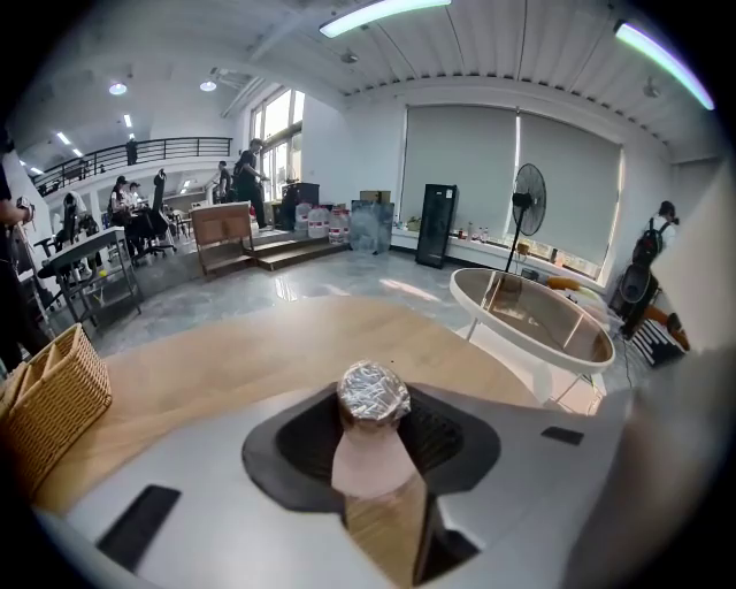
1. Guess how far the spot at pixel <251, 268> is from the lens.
approx. 1.90 m
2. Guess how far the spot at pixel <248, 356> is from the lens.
approx. 0.21 m
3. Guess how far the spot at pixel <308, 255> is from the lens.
approx. 2.28 m
